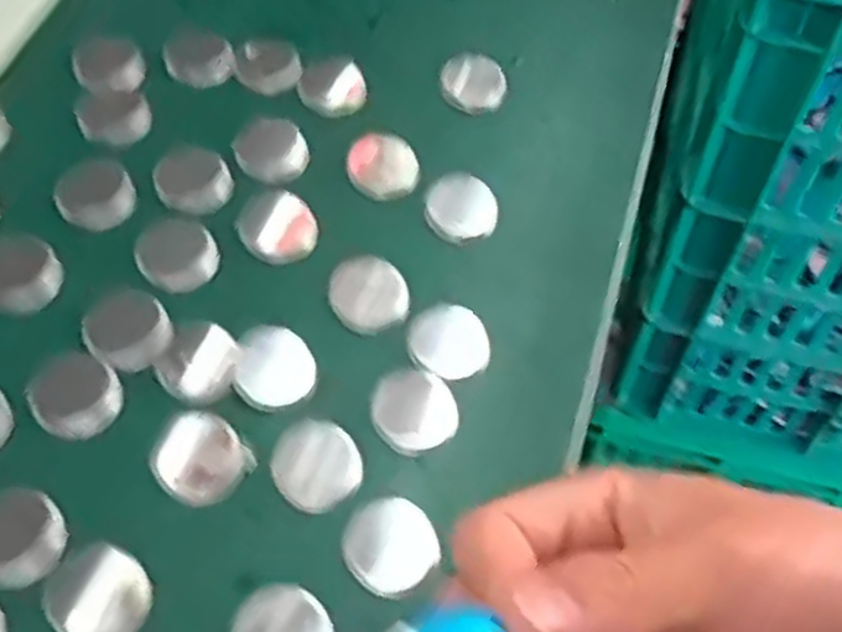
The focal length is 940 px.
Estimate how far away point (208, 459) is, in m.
0.331
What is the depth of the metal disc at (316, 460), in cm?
33.4
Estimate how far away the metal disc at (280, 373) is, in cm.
35.3
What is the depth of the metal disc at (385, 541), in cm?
31.9
